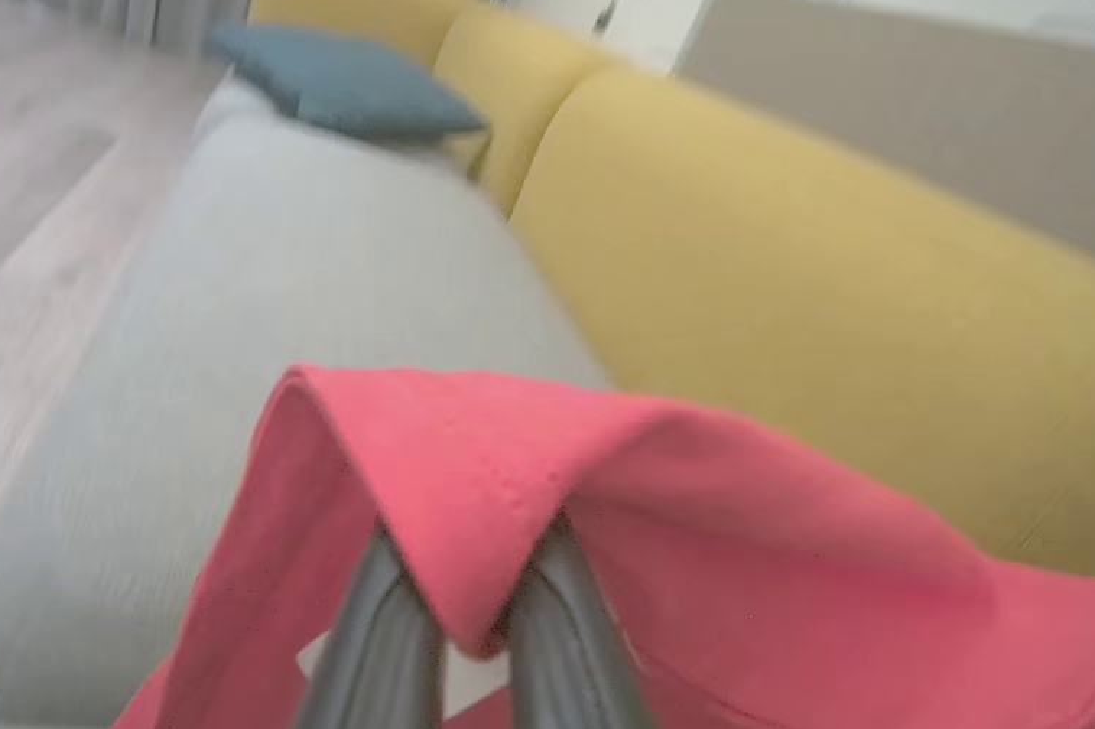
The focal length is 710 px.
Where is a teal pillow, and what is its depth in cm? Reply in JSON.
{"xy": [341, 83], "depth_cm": 141.6}
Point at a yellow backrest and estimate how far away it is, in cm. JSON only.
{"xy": [796, 292], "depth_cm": 68.7}
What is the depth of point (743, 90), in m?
1.374
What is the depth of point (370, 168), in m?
1.222
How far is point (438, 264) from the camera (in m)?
0.925
